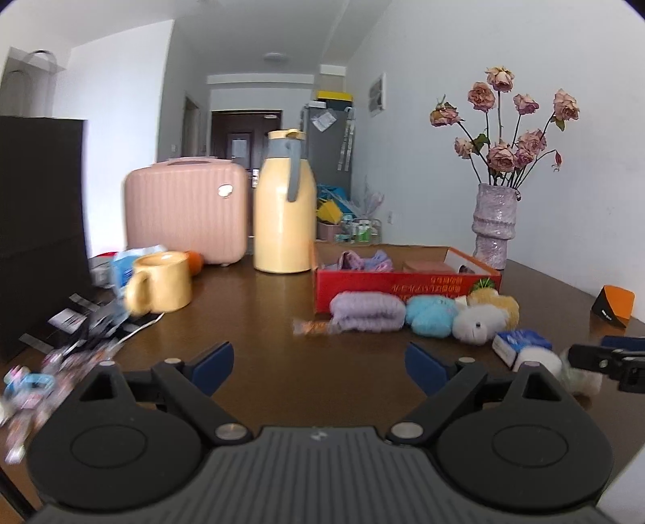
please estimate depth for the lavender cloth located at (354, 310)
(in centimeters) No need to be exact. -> 40
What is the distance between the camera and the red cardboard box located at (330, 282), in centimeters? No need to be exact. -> 44
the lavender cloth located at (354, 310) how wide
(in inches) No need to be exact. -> 2
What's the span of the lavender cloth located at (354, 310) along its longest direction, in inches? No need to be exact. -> 4
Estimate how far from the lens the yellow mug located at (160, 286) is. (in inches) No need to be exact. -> 16
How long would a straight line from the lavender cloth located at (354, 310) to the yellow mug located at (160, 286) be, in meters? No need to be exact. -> 0.29
